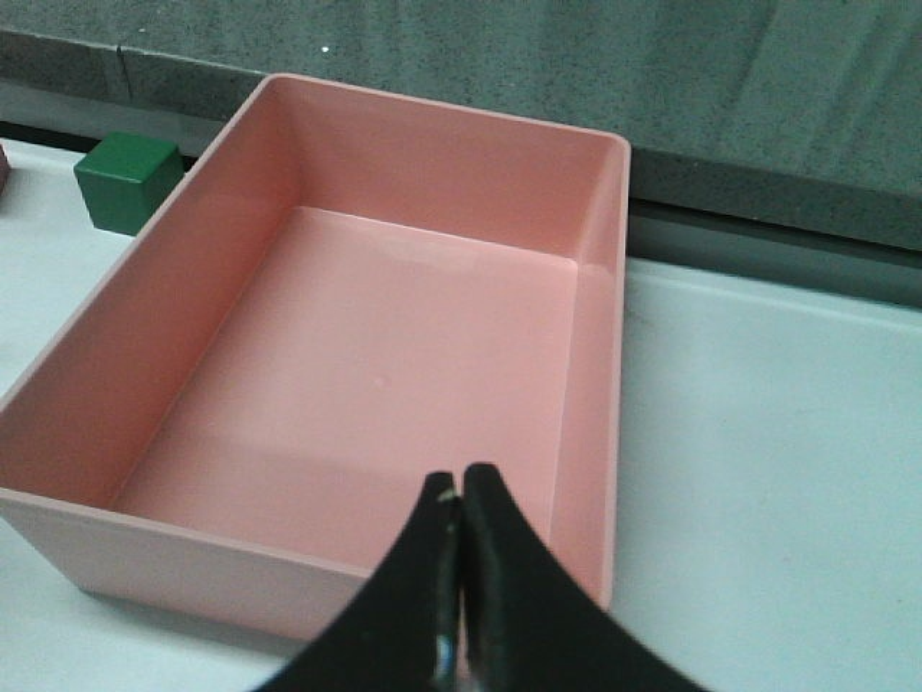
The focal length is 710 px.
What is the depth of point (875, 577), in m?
0.376
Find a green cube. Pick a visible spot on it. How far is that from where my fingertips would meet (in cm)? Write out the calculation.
Where the fingertips would meet: at (474, 524), depth ≈ 11.7 cm
Green cube: at (127, 182), depth ≈ 46.5 cm
Forward = object depth − fingertip depth = 46.5 − 11.7 = 34.8 cm
Right of the fingertips ≈ -21.7 cm
Down from the fingertips ≈ -12.7 cm
Distance = √(forward² + right² + down²) = √(34.8² + (-21.7)² + (-12.7)²) = 42.9 cm
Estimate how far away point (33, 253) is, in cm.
47.1
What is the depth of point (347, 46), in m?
0.519
